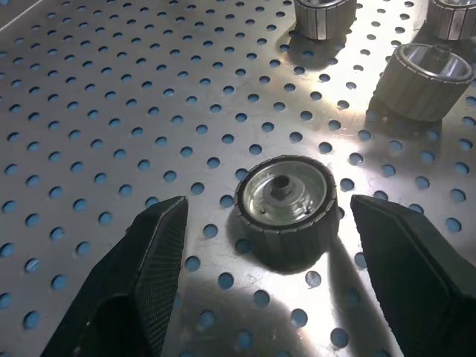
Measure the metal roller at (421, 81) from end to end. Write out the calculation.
True size: about 3.6 cm
Endpoints: (397, 112), (448, 47)
Size in pixels = sqrt((448 - 397)^2 + (112 - 47)^2) = 83 px
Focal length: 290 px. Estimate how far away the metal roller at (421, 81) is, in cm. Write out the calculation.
Distance = focal length * true size / size in pixels = 290 * 3.6 / 83 = 12.6 cm
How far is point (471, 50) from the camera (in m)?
0.163
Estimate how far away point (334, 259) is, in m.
0.110
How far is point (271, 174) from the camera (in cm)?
10.8
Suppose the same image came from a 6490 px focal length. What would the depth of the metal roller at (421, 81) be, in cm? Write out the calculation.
Distance = focal length * true size / size in pixels = 6490 * 3.6 / 83 = 281.5 cm
